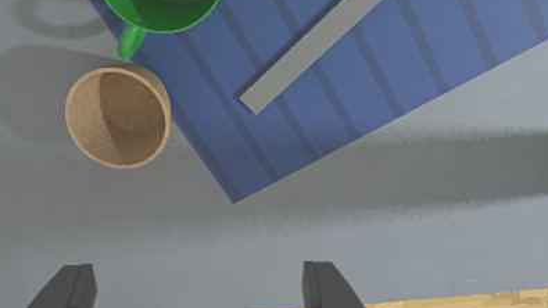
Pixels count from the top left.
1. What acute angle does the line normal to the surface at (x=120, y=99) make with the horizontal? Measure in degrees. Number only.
90
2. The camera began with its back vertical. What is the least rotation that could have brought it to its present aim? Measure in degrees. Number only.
67
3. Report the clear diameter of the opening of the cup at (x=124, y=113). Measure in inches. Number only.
3.0
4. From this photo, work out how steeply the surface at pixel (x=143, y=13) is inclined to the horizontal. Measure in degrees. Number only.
87
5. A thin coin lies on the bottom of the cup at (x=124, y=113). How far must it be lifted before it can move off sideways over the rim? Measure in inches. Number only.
2.0
